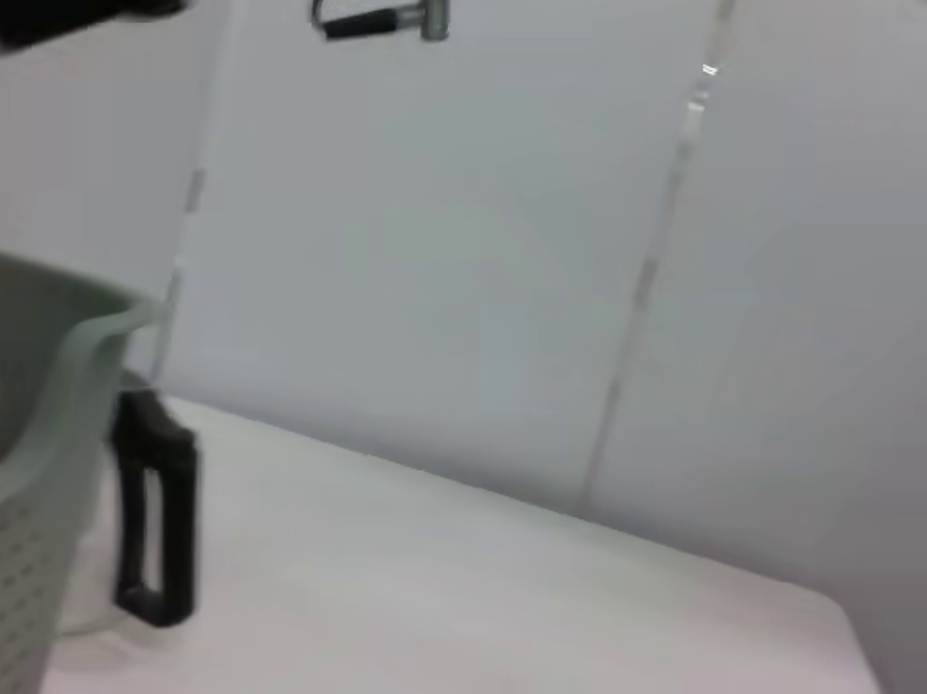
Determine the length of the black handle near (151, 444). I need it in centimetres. Somewhere around 10.9 centimetres.
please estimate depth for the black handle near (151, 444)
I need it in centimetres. It's about 49.4 centimetres away.
